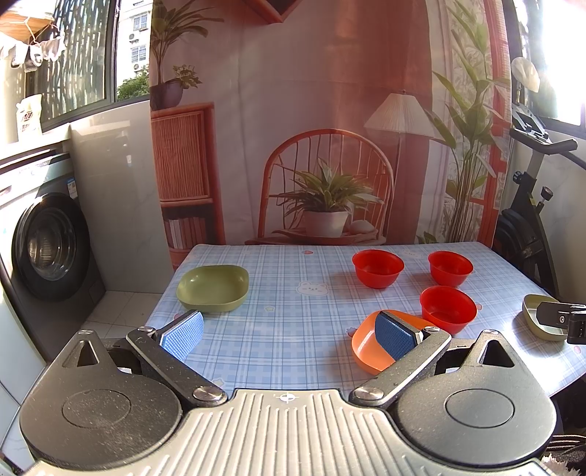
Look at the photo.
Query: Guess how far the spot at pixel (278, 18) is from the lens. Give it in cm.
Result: 57.9 cm
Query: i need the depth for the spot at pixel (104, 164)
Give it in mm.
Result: 1092 mm
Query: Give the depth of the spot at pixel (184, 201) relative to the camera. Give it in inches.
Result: 32.1 in
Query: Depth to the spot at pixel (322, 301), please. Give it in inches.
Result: 21.6 in
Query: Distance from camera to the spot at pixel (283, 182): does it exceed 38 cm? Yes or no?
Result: Yes
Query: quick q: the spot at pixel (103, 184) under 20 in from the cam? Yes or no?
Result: No
